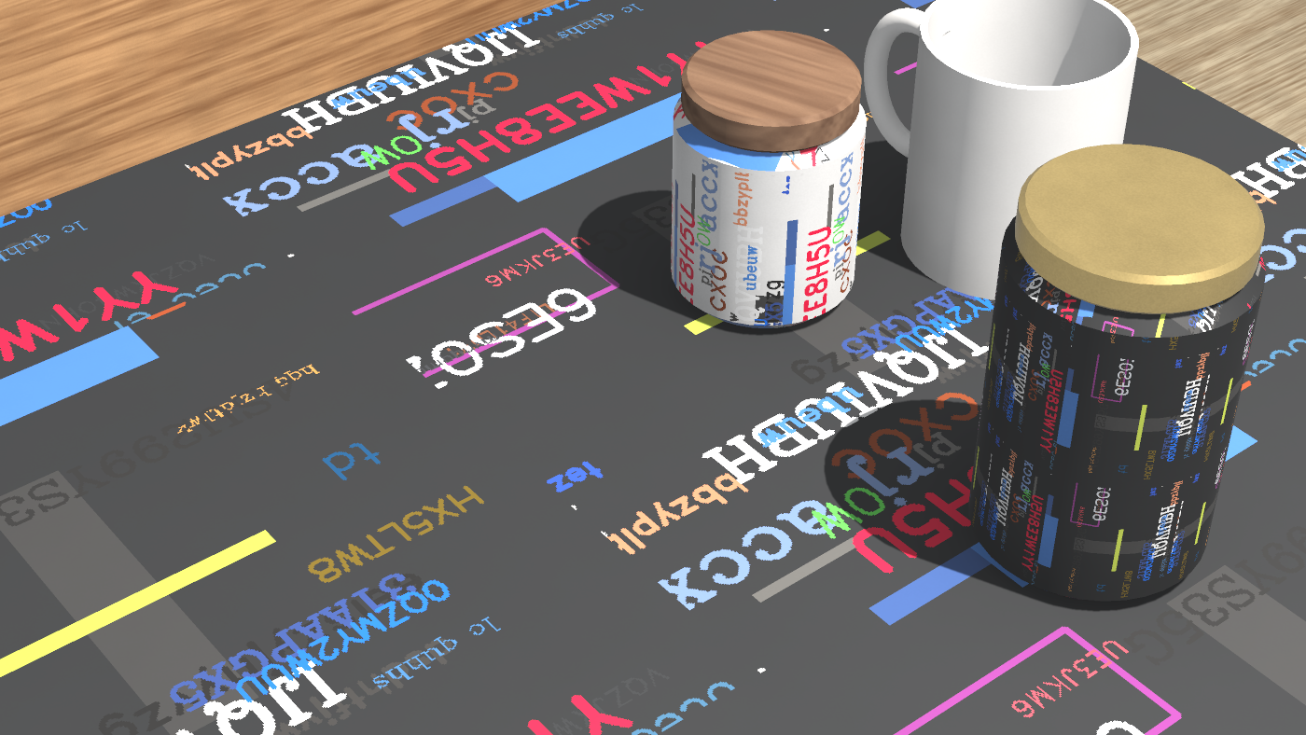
(1) Determine whether the jar located at (x=767, y=178) is wider than 40 millimeters. (yes/no)
Solution: yes
(2) how long is the jar located at (x=767, y=178)
Solution: 118 millimeters
(3) Give me the depth of the jar located at (x=767, y=178).
Solution: 847 millimeters
